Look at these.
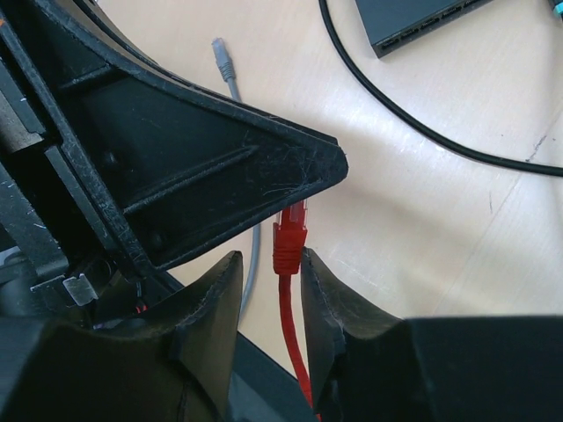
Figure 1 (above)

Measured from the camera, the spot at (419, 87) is 261 mm away.
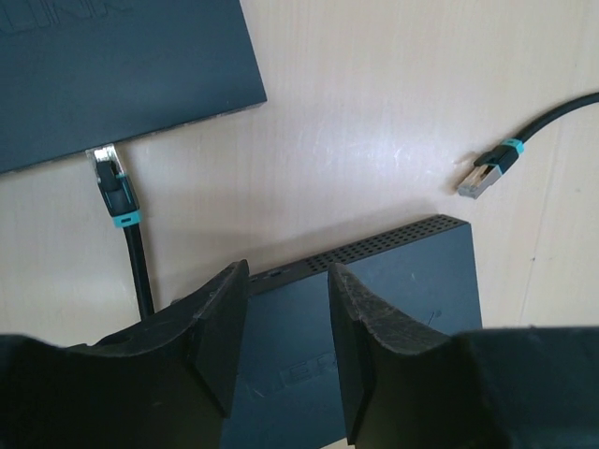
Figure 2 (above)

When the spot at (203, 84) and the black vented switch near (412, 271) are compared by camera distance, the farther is the black vented switch near (412, 271).
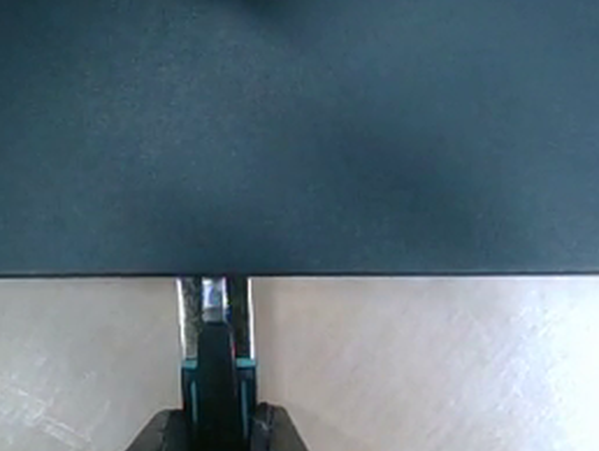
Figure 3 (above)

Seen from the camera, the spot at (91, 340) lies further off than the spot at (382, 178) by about 24 mm.
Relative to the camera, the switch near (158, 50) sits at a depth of 124 mm.
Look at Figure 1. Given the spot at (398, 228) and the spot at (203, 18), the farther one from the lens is the spot at (203, 18).
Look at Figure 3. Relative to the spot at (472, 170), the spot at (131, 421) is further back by 23 mm.
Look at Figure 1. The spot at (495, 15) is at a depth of 237 mm.
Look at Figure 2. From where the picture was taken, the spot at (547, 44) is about 208 mm away.
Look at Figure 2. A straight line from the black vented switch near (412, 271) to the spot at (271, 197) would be 81 mm long.
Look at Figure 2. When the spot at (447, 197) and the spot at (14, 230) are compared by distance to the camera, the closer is the spot at (14, 230).
